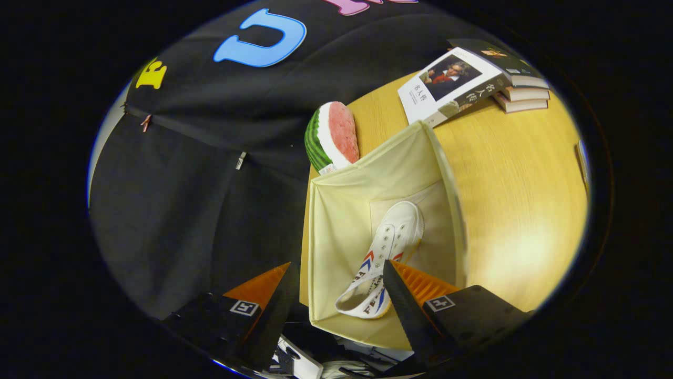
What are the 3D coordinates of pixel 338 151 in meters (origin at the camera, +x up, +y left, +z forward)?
(0.125, 0.005, 0.407)

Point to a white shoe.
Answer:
(386, 247)

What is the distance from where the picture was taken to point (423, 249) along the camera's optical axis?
277mm

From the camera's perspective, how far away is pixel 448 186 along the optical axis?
128mm

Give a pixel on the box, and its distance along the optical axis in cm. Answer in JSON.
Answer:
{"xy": [336, 211], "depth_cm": 30.3}

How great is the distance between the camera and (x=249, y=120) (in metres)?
0.699

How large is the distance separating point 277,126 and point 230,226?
25.20 inches

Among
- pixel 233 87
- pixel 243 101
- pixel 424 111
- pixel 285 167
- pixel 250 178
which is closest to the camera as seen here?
pixel 424 111

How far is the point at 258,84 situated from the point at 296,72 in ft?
0.562

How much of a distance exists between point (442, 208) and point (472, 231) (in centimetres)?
7.4

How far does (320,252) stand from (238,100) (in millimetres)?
805

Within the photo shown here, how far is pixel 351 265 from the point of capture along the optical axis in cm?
29.9

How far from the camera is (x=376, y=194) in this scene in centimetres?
33.1

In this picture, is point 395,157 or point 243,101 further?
point 243,101

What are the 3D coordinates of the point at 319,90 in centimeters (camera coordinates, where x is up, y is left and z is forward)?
(49.6, 8.7, 58.1)

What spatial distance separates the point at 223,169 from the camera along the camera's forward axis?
79.6cm

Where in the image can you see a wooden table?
(505, 184)

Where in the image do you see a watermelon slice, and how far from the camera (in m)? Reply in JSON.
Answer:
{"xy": [332, 136], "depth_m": 0.403}

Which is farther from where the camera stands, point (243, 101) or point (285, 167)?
point (285, 167)

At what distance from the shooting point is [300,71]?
47.9 centimetres

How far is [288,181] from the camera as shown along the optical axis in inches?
42.13
